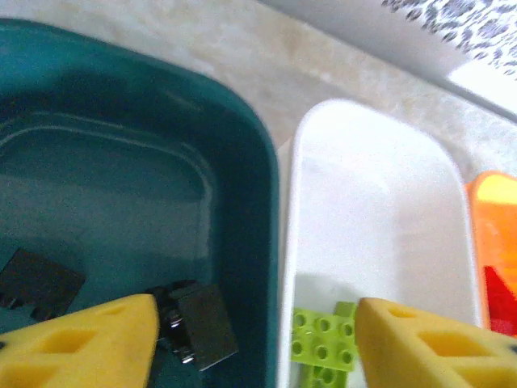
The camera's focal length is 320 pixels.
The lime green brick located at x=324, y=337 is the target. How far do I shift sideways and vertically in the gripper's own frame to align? right 4.4 centimetres, down 9.6 centimetres
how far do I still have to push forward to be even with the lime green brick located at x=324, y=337 7.2 centimetres
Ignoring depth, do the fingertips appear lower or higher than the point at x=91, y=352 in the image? higher
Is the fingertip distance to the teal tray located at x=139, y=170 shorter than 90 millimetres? no
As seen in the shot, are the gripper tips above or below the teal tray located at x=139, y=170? below
